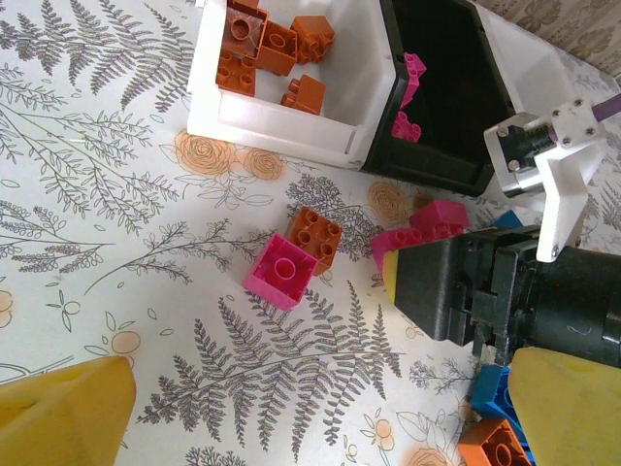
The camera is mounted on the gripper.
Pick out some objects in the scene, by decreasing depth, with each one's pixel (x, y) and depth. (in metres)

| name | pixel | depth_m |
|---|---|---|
| pink toy block | [414, 65] | 0.346 |
| black plastic bin | [462, 93] | 0.342 |
| pink toy block | [402, 128] | 0.319 |
| pink toy block | [413, 82] | 0.318 |
| orange toy block | [315, 34] | 0.302 |
| orange toy block | [277, 53] | 0.283 |
| pink toy block | [441, 217] | 0.282 |
| white plastic bin | [358, 72] | 0.273 |
| orange toy block | [307, 94] | 0.267 |
| orange toy block | [245, 24] | 0.263 |
| orange toy block | [236, 74] | 0.263 |
| blue toy block | [490, 397] | 0.248 |
| orange toy block | [319, 237] | 0.241 |
| orange toy block | [493, 442] | 0.236 |
| pink toy block | [281, 274] | 0.219 |

